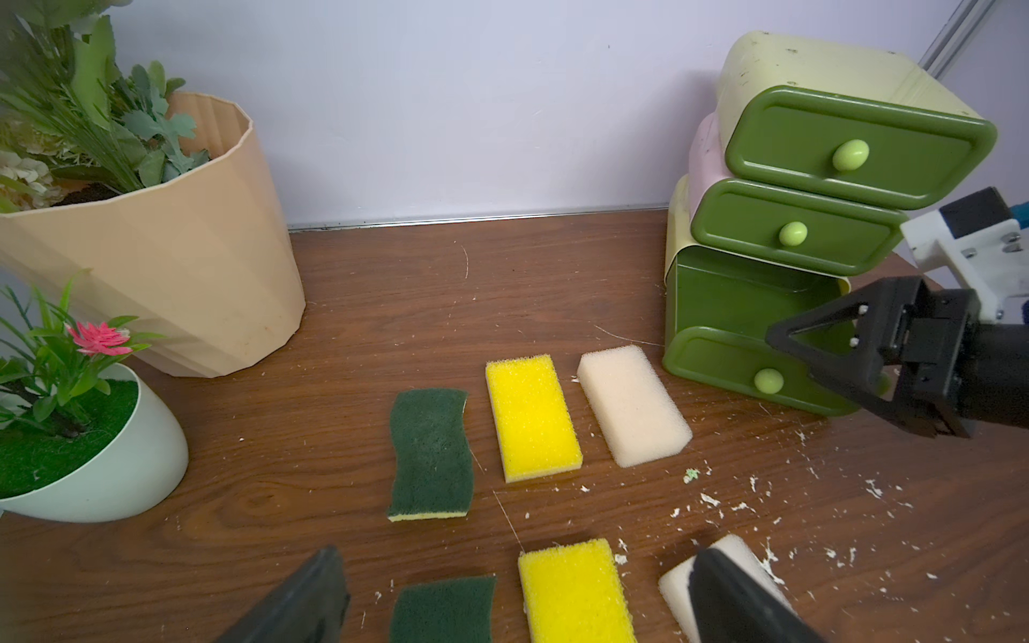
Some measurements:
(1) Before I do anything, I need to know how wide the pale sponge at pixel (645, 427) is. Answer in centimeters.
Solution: Best guess: 7.5cm.
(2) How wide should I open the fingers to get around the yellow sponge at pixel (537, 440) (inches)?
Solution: Probably around 2.7in.
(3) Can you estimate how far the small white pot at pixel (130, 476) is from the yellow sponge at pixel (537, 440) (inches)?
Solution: Somewhere around 11.9in.
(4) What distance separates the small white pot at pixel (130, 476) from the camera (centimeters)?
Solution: Estimated at 25.5cm.
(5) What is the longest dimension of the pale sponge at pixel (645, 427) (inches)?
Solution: I'd say 4.4in.
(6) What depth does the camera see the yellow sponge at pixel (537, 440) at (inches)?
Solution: Maybe 12.8in.
